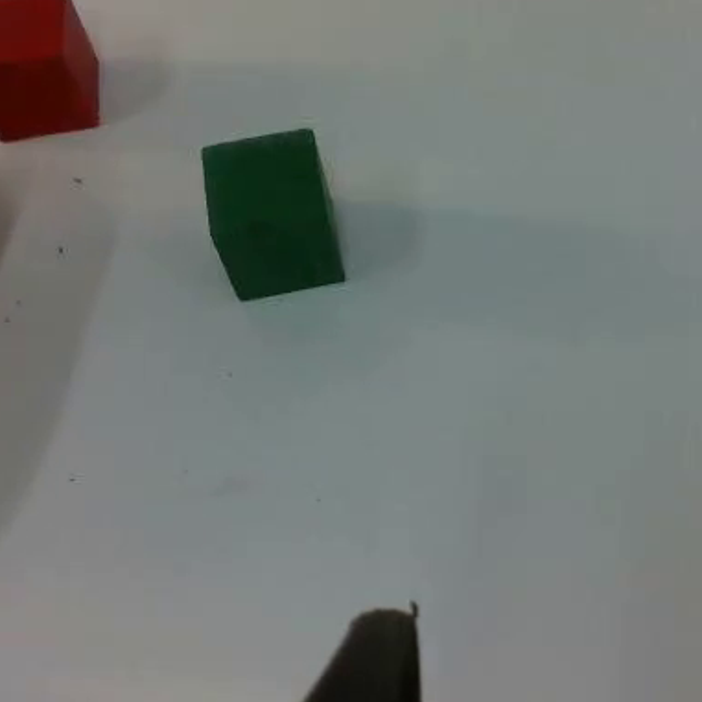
[INFO] the green cube seen at (269,214) grip opening: 2.0 inches
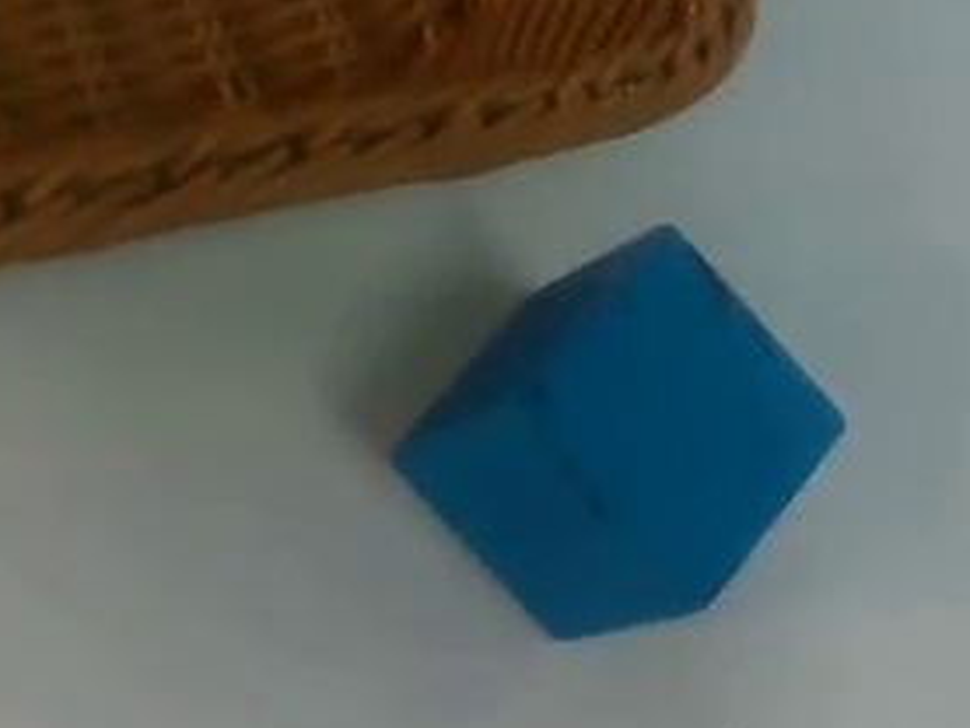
[INFO] the blue cube seen at (625,435) grip opening: 2.7 inches
